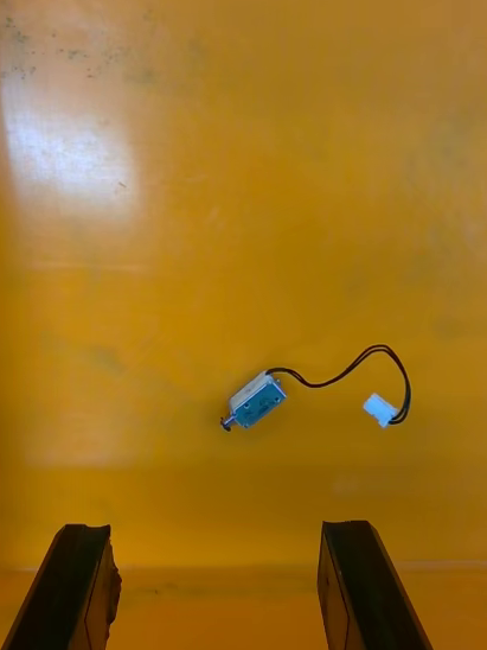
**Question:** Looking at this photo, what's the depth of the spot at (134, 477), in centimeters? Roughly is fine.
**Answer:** Approximately 19 cm.

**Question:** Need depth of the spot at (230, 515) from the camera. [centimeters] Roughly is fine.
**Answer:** Approximately 20 cm.

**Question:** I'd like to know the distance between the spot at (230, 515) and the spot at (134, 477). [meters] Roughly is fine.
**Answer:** About 0.05 m.

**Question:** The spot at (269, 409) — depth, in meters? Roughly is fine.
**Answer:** Looks like 0.18 m.

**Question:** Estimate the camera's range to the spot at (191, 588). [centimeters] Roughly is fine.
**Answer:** The depth is 20 cm.

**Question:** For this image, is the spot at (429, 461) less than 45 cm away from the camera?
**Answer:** yes

